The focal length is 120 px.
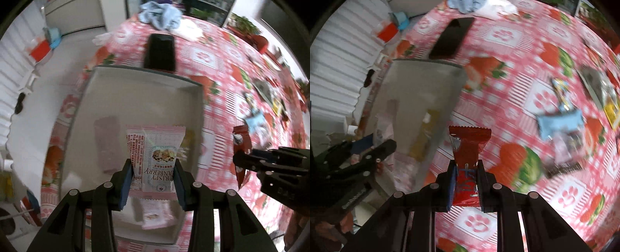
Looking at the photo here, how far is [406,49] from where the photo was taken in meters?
0.241

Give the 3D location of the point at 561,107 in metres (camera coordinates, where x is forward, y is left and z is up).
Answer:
(0.165, -0.176, 0.046)

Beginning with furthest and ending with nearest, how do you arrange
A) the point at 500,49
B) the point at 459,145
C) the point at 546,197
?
the point at 500,49
the point at 546,197
the point at 459,145

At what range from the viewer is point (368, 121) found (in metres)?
0.228

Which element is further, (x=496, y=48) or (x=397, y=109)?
(x=397, y=109)

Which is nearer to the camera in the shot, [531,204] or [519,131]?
[531,204]

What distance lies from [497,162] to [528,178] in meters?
0.065

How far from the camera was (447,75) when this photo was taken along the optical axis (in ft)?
0.701

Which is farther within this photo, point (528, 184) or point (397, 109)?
point (397, 109)

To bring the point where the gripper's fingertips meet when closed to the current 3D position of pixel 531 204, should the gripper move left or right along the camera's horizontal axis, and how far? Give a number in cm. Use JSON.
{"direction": "right", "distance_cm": 3.7}

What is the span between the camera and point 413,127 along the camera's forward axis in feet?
0.735

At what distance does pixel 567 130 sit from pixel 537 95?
8.5 centimetres

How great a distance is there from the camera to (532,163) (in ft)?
0.575

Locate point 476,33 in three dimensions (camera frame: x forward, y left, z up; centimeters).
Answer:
(21.2, -2.4, 23.5)

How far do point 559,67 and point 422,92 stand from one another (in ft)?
0.977

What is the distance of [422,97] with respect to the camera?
0.734 feet

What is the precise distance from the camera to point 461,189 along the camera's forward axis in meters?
0.106

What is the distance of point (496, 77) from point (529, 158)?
0.506ft

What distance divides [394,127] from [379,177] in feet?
0.470

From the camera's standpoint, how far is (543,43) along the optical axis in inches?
6.84

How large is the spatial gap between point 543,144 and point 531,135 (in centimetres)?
2.7

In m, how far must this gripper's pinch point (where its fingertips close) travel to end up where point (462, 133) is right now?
0.036

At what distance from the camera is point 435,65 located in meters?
0.195

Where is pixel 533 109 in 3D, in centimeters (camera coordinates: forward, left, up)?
(18.0, -11.5, 3.9)

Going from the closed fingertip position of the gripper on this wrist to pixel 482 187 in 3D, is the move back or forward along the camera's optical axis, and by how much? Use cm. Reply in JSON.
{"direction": "back", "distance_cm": 5.1}

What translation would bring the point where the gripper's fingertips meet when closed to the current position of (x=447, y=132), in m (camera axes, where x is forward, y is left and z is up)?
(0.082, 0.035, 0.037)

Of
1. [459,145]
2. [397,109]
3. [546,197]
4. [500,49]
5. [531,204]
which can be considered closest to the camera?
[531,204]
